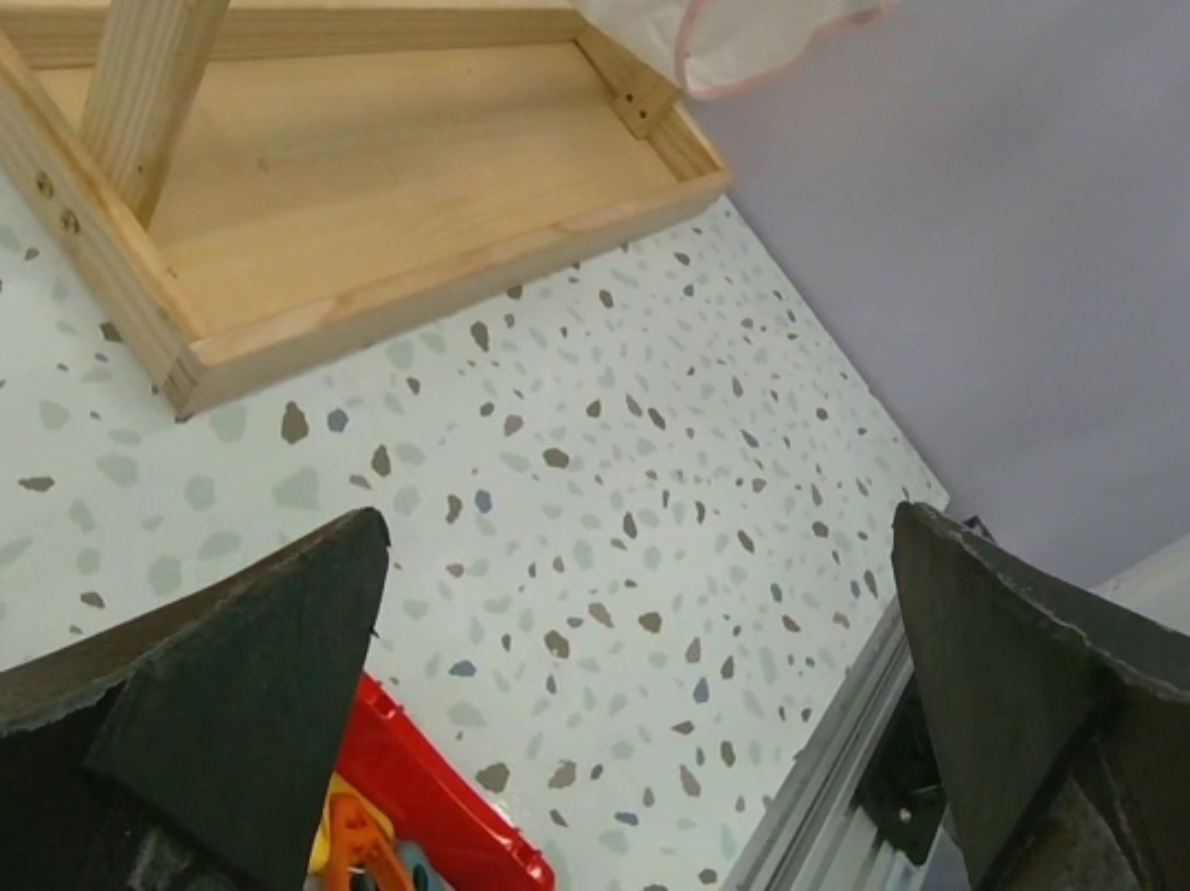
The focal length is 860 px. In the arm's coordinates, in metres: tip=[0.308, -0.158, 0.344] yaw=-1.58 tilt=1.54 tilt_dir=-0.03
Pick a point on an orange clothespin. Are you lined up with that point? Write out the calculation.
Orange clothespin: pixel (358, 839)
Spot straight below the gripper: (174, 843)
Error right in the image: about 0.060 m
Error up in the image: about 0.002 m
Image right, in the arm's axes = (cos(yaw), sin(yaw)) = (cos(-1.58), sin(-1.58)) = (-0.009, -1.000)
Image up, in the arm's axes = (-sin(yaw), cos(yaw)) = (1.000, -0.009)
Move = error right * image right + error up * image up = 0.060 * (-0.009, -1.000) + 0.002 * (1.000, -0.009) = (0.001, -0.060) m
Goal = tip + move = (0.308, -0.158) + (0.001, -0.060) = (0.309, -0.218) m
Distance to move = sqrt(0.001^2 + (-0.060)^2) = 0.060 m
Lined up (within 0.02 m)? 0.060 >= 0.02, so no
